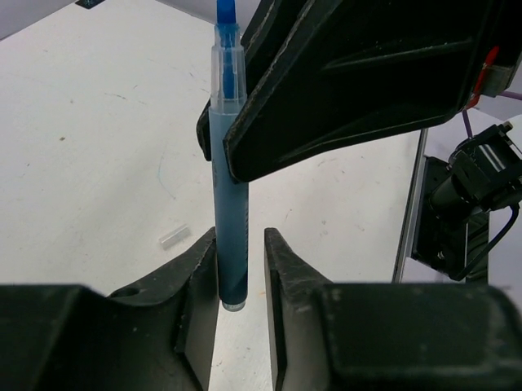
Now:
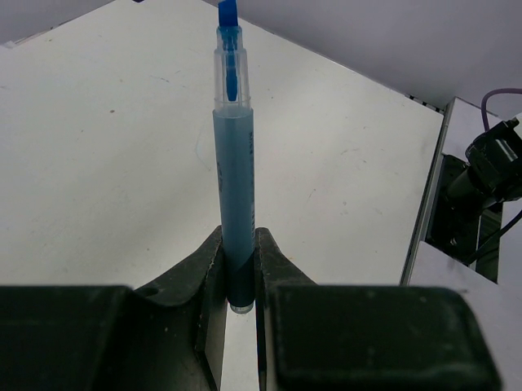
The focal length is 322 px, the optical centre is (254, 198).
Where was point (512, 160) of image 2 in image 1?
[499, 170]
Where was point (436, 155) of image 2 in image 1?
[419, 158]
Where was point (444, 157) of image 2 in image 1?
[427, 159]
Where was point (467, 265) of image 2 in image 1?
[457, 280]
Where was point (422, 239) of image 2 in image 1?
[408, 255]
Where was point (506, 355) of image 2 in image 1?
hidden
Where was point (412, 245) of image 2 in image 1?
[398, 261]
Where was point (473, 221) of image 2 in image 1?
[460, 230]
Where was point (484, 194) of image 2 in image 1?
[469, 203]
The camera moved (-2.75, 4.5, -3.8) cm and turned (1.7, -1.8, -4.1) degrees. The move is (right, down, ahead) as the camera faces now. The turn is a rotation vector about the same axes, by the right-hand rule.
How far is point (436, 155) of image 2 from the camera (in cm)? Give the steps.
In image 1: (419, 158)
Lens distortion: small
With the camera's turn undone = (419, 158) rotated by (-1.7, 1.8, 4.1) degrees = (434, 179)
Disparity in y = 179 − 155 = 24 px
Pixels from centre = 179 − 198 = -19 px
Depth = (focal length × move down − pixels from centre × move ahead) / disparity = (322 × 4.5 − (-19) × (-3.8)) / 24 = (1449 − 72.2) / 24 = 1376.8 / 24 = 57.4 cm
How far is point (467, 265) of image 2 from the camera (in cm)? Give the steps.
In image 1: (457, 280)
Lens distortion: small
With the camera's turn undone = (457, 280) rotated by (-1.7, 1.8, 4.1) degrees = (466, 307)
Disparity in y = 307 − 265 = 42 px
Pixels from centre = 307 − 198 = 109 px
Depth = (focal length × move down − pixels from centre × move ahead) / disparity = (322 × 4.5 − 109 × (-3.8)) / 42 = (1449 − (-414.2)) / 42 = 1863.2 / 42 = 44.4 cm
